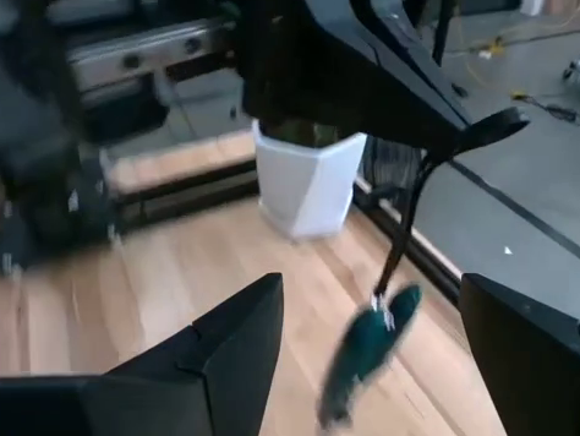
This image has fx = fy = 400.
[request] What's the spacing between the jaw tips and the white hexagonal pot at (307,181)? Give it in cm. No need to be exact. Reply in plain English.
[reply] The distance separating the white hexagonal pot at (307,181) from the fingertips is 35 cm.
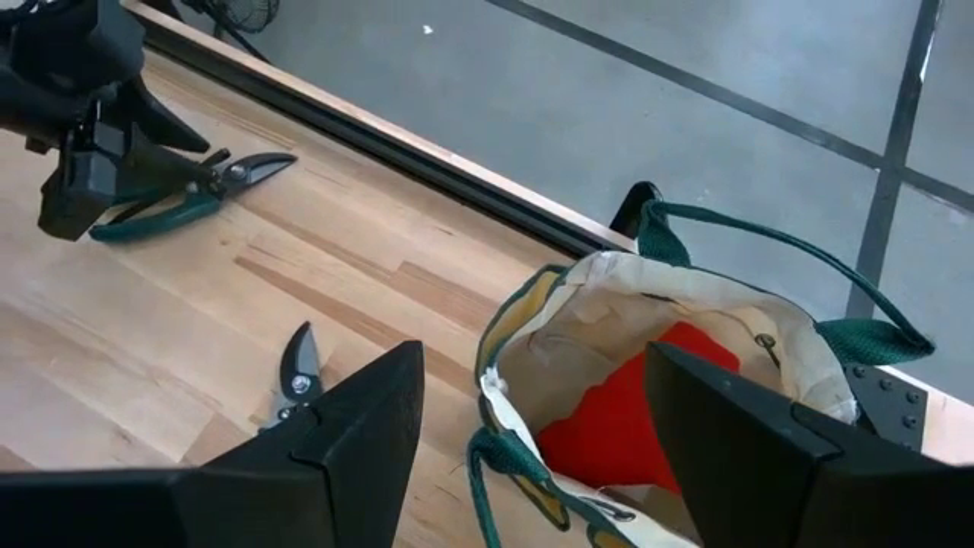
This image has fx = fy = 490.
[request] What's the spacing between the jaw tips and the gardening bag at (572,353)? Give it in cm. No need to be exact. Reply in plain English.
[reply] The distance separating the gardening bag at (572,353) from the fingertips is 26 cm.
